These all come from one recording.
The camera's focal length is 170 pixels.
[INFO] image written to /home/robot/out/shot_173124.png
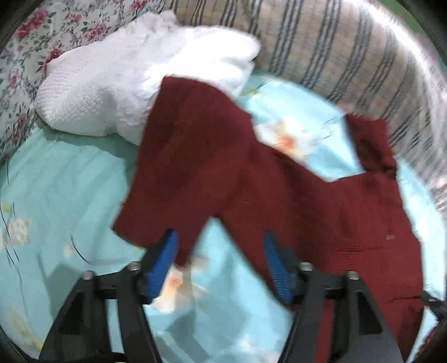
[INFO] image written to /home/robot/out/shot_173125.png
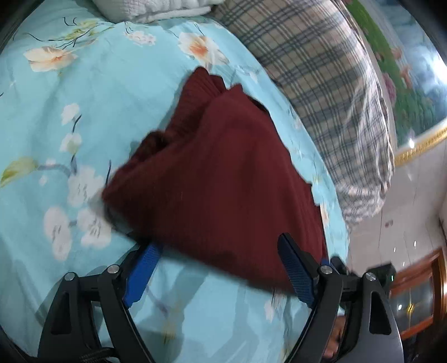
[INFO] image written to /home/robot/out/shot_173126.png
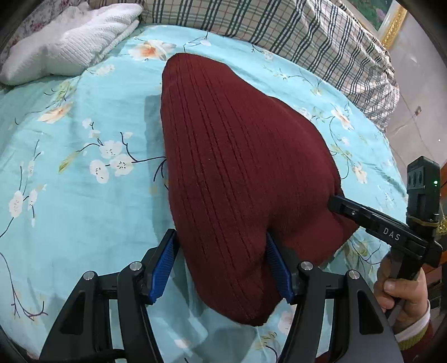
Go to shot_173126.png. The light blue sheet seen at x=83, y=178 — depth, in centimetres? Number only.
12
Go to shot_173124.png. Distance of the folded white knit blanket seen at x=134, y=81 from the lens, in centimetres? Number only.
14
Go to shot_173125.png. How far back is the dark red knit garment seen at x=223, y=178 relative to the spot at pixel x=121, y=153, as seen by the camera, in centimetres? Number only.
4
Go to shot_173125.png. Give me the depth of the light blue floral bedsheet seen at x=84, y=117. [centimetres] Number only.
8
